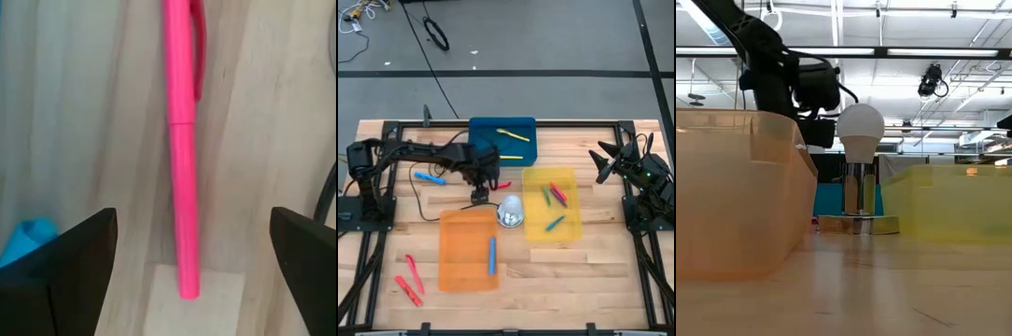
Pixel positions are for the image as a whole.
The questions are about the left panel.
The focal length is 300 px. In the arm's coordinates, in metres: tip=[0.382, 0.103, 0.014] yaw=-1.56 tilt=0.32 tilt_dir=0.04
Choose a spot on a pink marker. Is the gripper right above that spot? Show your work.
Pink marker: pixel (181, 177)
Where the gripper would land: (194, 215)
Gap right in the picture ≈ -0.006 m
Gap up in the picture ≈ 0.016 m
Picture right, in the arm's axes = (cos(yaw), sin(yaw)) = (cos(-1.56), sin(-1.56)) = (0.011, -1.000)
Picture up, in the arm's axes = (-sin(yaw), cos(yaw)) = (1.000, 0.011)
Move = gap right × picture right + gap up × picture up = -0.006 × (0.011, -1.000) + 0.016 × (1.000, 0.011) = (0.016, 0.006) m
Target = tip + move = (0.382, 0.103) + (0.016, 0.006) = (0.398, 0.109) m
Distance to move = √(0.016² + 0.006²) = 0.017 m
Lined up (within 0.02 m)? 0.017 < 0.02, so yes
